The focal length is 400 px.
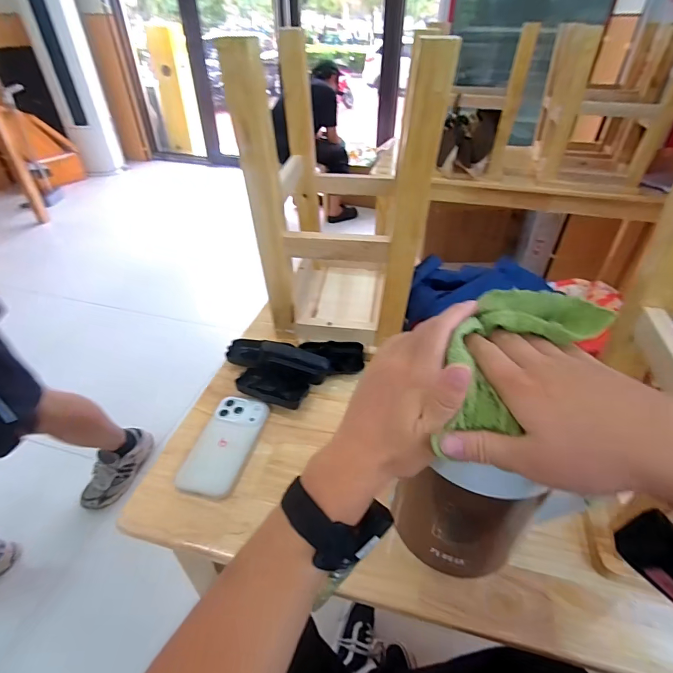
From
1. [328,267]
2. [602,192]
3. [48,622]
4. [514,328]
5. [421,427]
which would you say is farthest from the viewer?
[602,192]

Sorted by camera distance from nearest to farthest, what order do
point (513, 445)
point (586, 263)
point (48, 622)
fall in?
point (513, 445) → point (48, 622) → point (586, 263)

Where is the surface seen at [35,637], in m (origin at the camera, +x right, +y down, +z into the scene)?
(-0.788, 0.787, 1.037)

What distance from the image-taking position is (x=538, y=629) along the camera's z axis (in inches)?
15.21

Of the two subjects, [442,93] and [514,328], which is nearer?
[514,328]

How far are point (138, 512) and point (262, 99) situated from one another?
0.509 meters

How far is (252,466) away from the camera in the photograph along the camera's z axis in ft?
1.716

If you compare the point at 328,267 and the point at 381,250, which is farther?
the point at 328,267

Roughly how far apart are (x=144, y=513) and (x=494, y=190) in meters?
1.451

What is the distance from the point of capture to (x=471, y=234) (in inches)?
90.45

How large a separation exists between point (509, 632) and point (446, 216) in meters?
2.081

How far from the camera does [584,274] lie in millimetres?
2018

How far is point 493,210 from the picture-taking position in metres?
2.266

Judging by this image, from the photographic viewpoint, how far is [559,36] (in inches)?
56.14

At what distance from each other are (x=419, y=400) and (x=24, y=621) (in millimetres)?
1355

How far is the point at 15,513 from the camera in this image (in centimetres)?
109.4

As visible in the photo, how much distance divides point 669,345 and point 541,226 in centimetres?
196.4

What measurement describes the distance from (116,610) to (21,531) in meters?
0.353

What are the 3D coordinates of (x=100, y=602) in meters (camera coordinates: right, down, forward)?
(-0.684, 0.771, 1.149)

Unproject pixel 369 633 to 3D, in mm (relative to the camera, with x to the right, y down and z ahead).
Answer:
(76, 689, 920)

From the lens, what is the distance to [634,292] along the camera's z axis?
0.443 m

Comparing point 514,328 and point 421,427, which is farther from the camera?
point 514,328

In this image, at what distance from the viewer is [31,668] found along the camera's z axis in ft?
3.307
